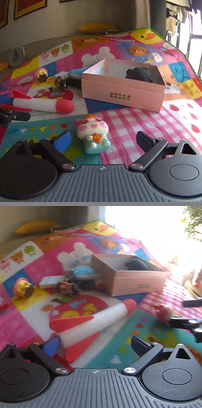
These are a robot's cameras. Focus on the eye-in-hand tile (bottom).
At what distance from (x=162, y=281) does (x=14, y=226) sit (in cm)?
134.6

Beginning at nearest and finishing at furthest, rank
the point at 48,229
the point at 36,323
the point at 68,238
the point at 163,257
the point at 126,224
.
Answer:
the point at 36,323
the point at 68,238
the point at 48,229
the point at 163,257
the point at 126,224

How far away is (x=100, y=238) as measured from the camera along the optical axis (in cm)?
48.5

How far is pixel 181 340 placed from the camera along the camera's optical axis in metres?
0.181

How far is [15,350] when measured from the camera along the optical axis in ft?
0.220

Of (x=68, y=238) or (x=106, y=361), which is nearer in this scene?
(x=106, y=361)

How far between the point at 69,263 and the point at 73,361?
0.359 meters

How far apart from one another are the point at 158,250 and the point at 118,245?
1.728 meters

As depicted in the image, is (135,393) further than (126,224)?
No

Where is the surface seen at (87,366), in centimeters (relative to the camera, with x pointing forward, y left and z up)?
(14.3, 1.8, -8.0)

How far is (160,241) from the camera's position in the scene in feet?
5.323

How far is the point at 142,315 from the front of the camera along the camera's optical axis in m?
0.243

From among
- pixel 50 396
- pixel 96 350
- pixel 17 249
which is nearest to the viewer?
pixel 50 396

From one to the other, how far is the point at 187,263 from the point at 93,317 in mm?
1778

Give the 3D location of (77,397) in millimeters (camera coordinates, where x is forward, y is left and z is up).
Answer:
(39, 10, -41)

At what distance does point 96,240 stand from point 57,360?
503 millimetres

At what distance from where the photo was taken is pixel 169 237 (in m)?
1.386

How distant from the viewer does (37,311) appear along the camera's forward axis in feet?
0.746

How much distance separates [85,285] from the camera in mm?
311

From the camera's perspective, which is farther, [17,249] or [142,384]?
[17,249]

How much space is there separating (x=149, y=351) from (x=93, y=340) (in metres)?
0.105

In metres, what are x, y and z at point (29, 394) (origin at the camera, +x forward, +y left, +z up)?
(0.035, 0.033, -0.041)

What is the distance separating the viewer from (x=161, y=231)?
4.969 ft
